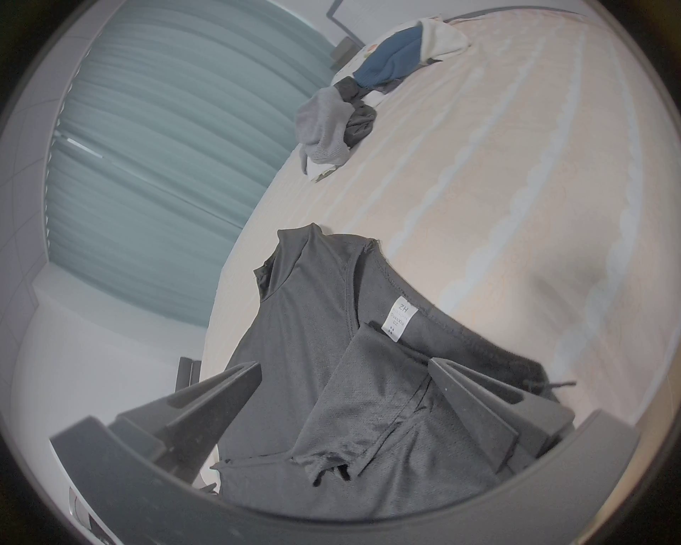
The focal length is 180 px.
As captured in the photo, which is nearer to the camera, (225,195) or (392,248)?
(392,248)

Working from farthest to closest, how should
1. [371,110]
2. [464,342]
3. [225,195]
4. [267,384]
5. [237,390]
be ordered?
[225,195] > [371,110] > [267,384] > [464,342] > [237,390]

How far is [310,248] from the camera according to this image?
0.852 ft

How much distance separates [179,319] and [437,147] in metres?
2.953

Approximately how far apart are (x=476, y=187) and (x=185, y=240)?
206.5 centimetres

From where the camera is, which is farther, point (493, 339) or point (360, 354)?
point (360, 354)

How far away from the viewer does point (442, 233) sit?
0.136 metres

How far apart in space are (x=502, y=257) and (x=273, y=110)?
168.6cm

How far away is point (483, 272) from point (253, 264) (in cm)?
57.5

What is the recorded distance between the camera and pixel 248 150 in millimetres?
1182

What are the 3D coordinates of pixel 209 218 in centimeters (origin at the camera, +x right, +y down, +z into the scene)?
(-116.7, -48.7, 138.7)

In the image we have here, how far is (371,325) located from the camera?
0.510 ft

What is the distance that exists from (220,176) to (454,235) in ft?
5.582

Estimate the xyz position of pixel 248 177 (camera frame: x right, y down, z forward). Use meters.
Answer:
(-0.750, -0.779, 1.307)

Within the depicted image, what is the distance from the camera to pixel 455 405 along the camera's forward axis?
60 mm

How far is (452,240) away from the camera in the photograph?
128 mm

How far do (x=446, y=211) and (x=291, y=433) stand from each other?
0.283m

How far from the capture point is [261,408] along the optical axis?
0.228 metres

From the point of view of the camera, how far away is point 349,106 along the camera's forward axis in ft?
0.955

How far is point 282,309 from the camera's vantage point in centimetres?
27.2

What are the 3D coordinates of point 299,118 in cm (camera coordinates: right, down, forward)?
(-8.9, -33.8, 32.3)

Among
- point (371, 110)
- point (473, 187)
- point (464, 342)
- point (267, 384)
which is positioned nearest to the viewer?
point (464, 342)

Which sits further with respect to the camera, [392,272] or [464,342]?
[392,272]
